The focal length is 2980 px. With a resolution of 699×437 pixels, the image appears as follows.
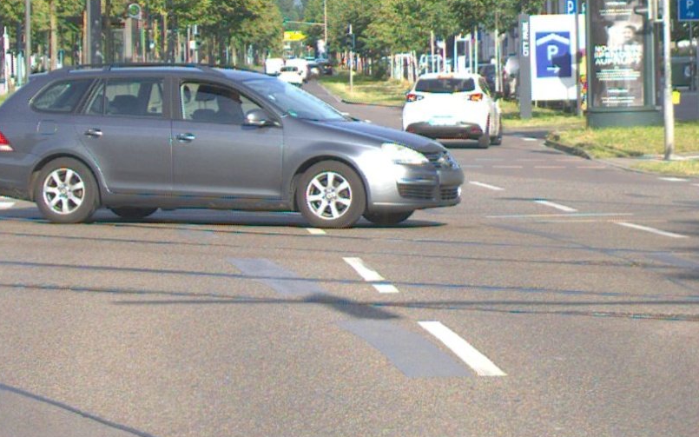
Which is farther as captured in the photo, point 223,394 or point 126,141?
point 126,141

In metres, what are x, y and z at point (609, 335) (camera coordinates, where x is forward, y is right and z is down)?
(15.67, 1.37, 0.61)

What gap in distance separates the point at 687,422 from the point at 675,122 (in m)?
46.0

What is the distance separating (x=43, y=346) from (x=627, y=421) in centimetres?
403

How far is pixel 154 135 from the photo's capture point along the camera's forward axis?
27.0 m

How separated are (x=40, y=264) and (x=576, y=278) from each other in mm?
4338

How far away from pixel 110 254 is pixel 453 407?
1017 centimetres

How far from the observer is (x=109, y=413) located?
12589mm

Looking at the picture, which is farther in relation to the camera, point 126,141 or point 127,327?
point 126,141

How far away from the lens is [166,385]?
534 inches

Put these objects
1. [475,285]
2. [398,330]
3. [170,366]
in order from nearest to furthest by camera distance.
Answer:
[170,366] → [398,330] → [475,285]

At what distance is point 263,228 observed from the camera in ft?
85.3

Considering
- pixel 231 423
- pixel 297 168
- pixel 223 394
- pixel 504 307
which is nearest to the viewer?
pixel 231 423

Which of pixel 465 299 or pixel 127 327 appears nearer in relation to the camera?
pixel 127 327

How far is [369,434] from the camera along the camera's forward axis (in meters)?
11.9

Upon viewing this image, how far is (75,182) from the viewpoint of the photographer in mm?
27344

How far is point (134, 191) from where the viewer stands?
27193 mm

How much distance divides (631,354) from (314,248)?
8.64 m

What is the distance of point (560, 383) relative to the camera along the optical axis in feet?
44.5

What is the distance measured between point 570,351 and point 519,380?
4.38 ft

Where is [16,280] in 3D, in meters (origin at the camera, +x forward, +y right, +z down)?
(20.16, -2.26, 0.42)

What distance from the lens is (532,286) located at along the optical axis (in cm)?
1917

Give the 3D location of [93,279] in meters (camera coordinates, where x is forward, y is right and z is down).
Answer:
(20.12, -1.73, 0.41)
